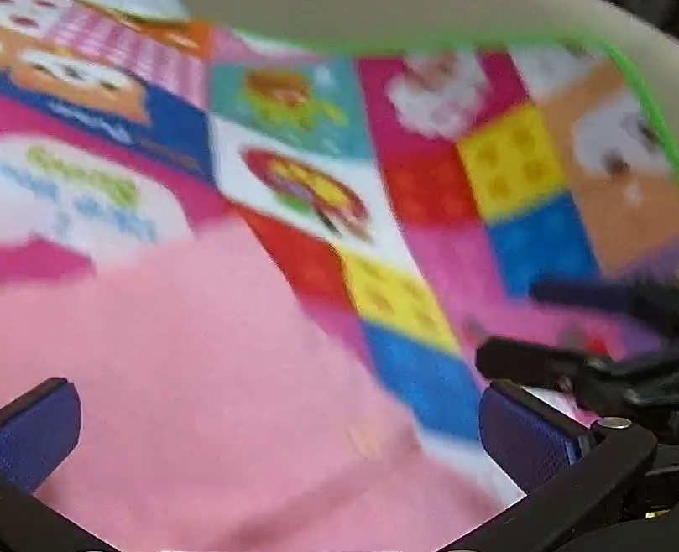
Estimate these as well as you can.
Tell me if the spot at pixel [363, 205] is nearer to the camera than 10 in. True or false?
False.

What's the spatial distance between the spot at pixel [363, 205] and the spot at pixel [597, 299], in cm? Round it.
32 cm.

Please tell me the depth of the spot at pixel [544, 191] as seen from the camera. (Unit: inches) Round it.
23 in.

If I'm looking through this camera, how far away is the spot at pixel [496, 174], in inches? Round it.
25 in.

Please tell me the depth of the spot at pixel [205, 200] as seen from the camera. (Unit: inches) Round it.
17 in.

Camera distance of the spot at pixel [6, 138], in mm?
341 mm.

